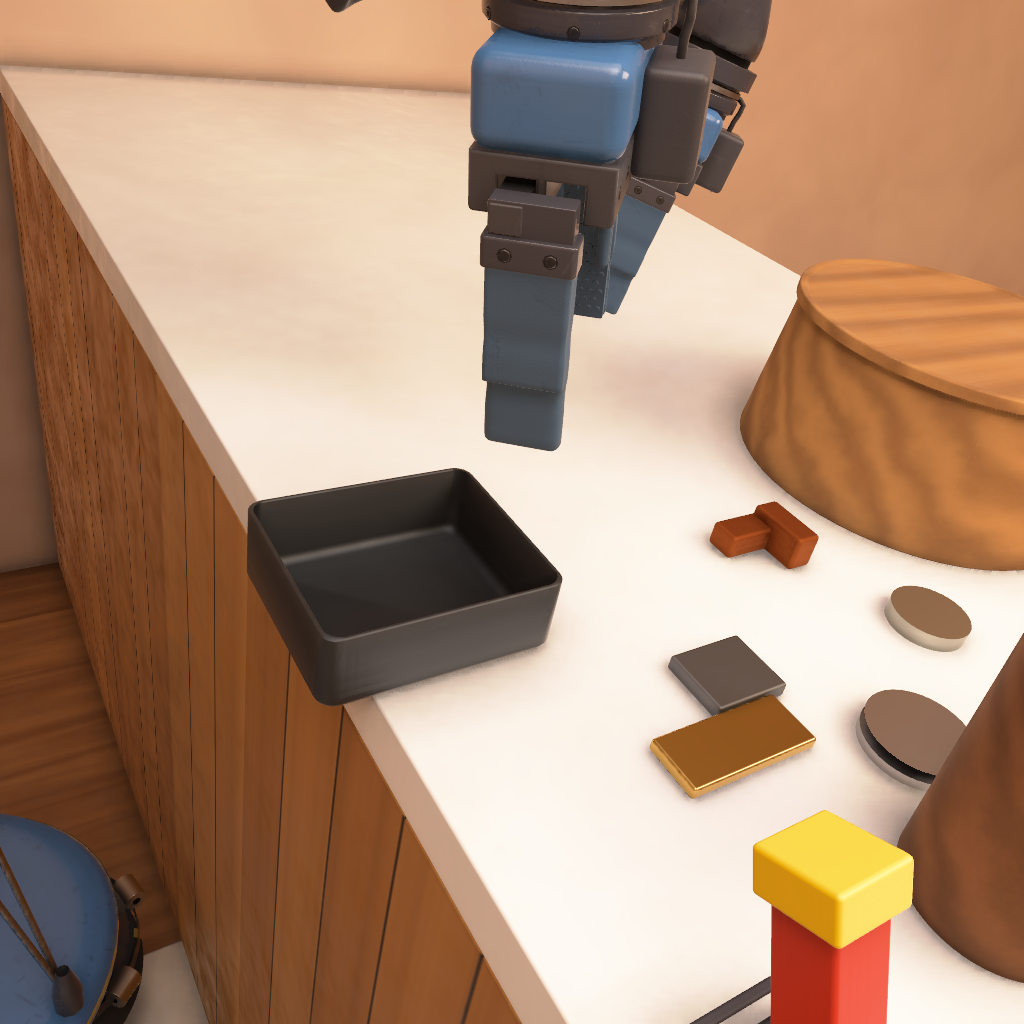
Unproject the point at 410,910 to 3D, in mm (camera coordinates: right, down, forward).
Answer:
(-53, 207, 493)

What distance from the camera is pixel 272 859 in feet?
2.42

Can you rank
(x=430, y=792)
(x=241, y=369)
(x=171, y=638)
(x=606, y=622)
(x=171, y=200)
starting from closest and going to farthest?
(x=430, y=792)
(x=606, y=622)
(x=241, y=369)
(x=171, y=638)
(x=171, y=200)

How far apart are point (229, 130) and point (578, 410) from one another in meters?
0.77

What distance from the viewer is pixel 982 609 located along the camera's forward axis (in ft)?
2.12

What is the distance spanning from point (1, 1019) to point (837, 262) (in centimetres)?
102.8

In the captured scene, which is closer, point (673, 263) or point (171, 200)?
point (171, 200)

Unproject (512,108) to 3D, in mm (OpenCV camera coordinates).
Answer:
(0, -122, 286)

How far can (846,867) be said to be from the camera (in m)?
0.28

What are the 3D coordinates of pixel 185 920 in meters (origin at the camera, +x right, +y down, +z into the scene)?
(-0.413, 0.516, 1.197)

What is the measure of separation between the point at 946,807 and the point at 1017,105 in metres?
2.69

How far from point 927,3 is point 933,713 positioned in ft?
7.14

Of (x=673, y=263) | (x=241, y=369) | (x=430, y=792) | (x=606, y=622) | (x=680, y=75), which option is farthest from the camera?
(x=673, y=263)

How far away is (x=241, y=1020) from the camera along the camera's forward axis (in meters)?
0.98

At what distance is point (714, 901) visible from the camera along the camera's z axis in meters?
0.42

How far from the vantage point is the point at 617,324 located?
0.94 metres

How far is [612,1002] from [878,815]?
7.21 inches

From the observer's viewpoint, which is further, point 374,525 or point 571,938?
point 374,525

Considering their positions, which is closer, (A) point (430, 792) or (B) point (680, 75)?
(B) point (680, 75)

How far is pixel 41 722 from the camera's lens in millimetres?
1512

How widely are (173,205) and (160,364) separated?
1.029ft

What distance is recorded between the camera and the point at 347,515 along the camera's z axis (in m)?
0.56

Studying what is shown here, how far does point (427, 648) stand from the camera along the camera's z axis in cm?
48.1
